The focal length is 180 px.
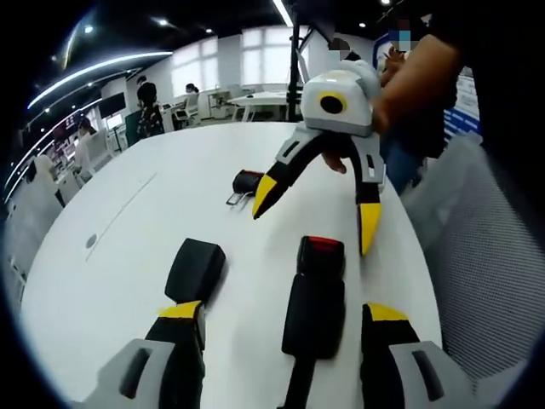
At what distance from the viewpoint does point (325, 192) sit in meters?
0.30

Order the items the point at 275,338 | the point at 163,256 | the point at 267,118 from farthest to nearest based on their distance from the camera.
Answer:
the point at 267,118 > the point at 163,256 > the point at 275,338

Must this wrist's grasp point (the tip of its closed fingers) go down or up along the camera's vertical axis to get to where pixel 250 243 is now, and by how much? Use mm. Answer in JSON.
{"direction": "up", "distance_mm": 29}

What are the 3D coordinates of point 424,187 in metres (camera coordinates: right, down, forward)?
(0.253, -0.059, 0.247)

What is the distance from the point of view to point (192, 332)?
0.226ft

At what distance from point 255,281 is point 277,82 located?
4.31 m

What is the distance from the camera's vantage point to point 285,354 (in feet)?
0.42

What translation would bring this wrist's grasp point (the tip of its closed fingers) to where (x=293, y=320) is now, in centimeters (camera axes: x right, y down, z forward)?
(0.5, 2.4, 1.6)

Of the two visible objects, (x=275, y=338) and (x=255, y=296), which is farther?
(x=255, y=296)

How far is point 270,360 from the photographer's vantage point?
0.12m

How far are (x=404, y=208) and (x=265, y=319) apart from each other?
11.37 inches

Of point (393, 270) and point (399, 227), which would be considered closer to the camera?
point (393, 270)

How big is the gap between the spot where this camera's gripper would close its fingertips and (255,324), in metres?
0.06

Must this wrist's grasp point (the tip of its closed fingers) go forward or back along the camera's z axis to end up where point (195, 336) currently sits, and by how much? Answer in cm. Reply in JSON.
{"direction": "back", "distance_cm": 4.6}

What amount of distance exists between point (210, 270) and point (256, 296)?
0.178ft

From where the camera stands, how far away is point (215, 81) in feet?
10.24

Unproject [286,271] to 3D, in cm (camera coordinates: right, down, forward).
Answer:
(0.4, 5.7, 19.4)

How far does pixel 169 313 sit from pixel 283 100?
1.95 metres

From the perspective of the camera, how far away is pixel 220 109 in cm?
369.3

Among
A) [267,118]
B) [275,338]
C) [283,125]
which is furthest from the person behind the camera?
[267,118]

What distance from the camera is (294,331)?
0.409ft

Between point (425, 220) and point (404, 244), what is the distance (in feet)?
0.26

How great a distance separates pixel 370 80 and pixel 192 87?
15.281ft

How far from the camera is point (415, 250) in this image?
207 mm

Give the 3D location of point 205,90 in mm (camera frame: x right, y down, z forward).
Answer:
(-1880, -3136, 3268)

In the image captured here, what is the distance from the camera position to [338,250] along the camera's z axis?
7.03 inches

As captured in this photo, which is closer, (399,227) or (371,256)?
(371,256)
